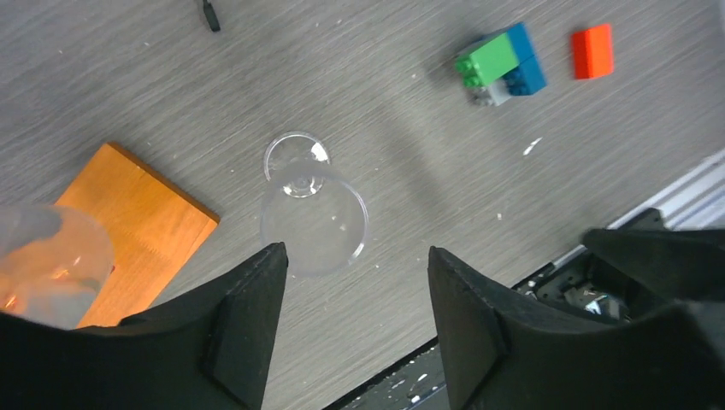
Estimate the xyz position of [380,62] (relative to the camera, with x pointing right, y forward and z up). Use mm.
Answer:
(18, 371, 144)

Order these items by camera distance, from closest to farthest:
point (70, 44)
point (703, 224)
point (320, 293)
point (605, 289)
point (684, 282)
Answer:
point (684, 282)
point (70, 44)
point (320, 293)
point (605, 289)
point (703, 224)

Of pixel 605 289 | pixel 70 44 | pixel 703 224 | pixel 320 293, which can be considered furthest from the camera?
pixel 703 224

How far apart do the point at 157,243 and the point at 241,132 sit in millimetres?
133

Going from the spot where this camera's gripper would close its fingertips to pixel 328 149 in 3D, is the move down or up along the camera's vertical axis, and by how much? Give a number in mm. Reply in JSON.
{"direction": "up", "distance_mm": 76}

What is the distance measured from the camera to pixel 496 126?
41.4 cm

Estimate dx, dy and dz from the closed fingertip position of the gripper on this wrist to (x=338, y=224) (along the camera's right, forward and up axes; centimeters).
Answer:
(-2.3, 25.5, -0.2)

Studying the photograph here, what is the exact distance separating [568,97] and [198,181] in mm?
417

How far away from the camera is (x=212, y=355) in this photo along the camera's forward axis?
0.252 ft

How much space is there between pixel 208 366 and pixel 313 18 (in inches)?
13.61

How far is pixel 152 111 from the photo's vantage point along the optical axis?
34.0 cm

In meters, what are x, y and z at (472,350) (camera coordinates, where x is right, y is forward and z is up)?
(0.027, 0.090, -0.036)

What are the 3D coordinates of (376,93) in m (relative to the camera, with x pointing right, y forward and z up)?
(0.014, 0.378, 0.115)

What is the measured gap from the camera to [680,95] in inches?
17.85

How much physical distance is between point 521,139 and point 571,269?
187 millimetres

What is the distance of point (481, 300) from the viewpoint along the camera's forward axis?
0.086m

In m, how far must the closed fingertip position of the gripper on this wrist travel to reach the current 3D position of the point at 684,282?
0.196

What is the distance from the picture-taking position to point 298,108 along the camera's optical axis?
1.200 feet

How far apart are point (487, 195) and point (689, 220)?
0.317m

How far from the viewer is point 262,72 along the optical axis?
1.152ft

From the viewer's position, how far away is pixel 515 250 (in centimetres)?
46.0

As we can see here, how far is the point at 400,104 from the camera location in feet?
1.266

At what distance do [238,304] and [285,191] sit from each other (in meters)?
0.298

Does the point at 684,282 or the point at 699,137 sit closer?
the point at 684,282

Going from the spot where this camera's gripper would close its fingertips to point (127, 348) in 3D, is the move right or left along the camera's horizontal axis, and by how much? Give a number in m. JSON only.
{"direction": "left", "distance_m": 0.029}

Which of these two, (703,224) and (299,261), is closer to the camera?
(299,261)

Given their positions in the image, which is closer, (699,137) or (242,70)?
(242,70)
